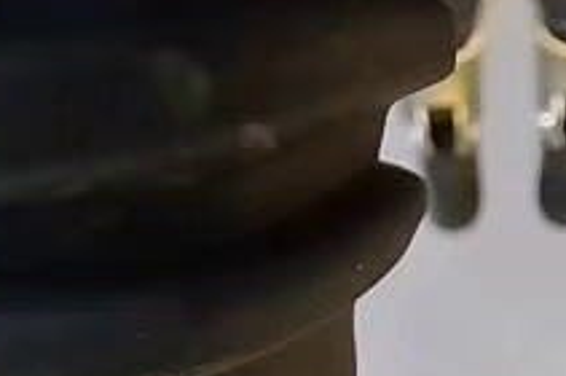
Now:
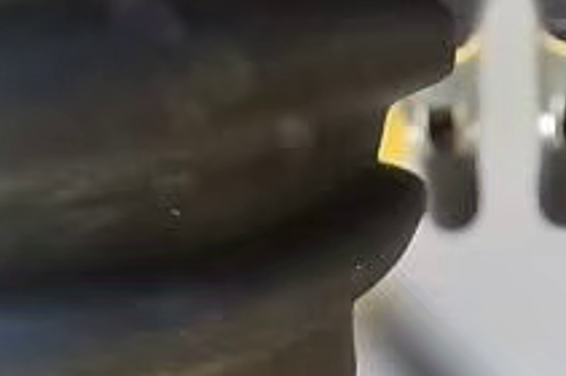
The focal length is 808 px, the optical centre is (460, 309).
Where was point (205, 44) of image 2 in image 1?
on the gripper
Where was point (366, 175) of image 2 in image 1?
on the gripper
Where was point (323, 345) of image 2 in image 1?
on the gripper
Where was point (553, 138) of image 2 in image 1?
on the gripper
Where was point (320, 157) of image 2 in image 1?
on the gripper
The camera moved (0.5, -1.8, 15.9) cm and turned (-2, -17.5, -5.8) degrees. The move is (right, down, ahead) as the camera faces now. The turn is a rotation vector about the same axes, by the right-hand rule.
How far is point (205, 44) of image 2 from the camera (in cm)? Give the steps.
In image 1: it moves with the camera, so can't triangulate
Depth ≈ 5.0 cm
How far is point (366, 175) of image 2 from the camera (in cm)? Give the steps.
In image 1: it moves with the camera, so can't triangulate
Depth ≈ 6.9 cm
